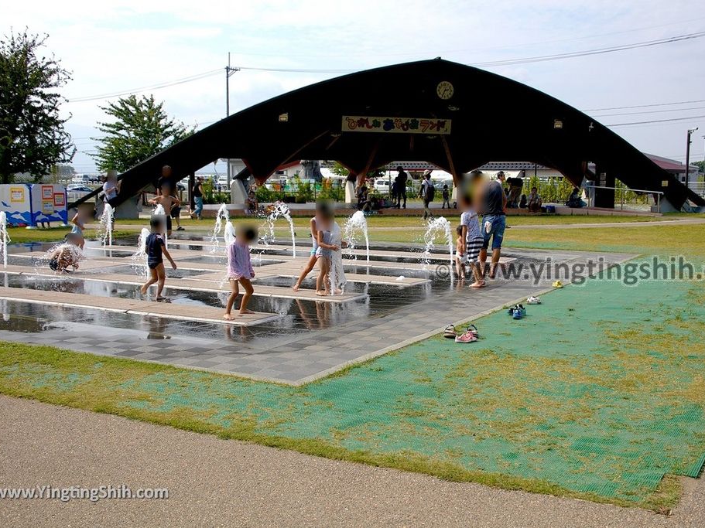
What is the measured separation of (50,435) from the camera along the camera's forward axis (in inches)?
212

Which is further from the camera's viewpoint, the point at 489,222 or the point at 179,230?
the point at 179,230

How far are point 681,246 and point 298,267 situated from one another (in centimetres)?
1006

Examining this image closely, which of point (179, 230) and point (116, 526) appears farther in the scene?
point (179, 230)

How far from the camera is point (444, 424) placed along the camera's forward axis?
17.9ft

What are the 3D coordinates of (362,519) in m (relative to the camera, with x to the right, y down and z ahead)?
(0.06, 1.46, 4.08)

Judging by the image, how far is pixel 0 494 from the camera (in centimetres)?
446

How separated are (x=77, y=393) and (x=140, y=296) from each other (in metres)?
5.45

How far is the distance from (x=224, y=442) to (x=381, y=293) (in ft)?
22.7

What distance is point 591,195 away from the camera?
3487 cm

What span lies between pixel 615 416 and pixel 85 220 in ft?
40.2

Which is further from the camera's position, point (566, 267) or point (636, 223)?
point (636, 223)

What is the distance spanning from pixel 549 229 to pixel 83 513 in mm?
21527

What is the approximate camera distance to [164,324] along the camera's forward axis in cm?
944

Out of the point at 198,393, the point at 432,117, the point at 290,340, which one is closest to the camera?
the point at 198,393

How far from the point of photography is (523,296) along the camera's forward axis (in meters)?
11.2

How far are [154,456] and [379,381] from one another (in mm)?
2323

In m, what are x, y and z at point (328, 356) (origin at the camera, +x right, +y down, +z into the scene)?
(-0.26, 0.99, 7.60)

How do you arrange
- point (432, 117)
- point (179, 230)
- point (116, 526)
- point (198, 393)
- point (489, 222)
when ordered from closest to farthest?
point (116, 526), point (198, 393), point (489, 222), point (179, 230), point (432, 117)

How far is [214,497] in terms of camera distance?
4365mm

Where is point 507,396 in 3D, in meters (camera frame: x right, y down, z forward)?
(1.32, 1.14, 6.07)

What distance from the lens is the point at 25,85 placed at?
30789 millimetres

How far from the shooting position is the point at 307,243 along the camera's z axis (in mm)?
20481
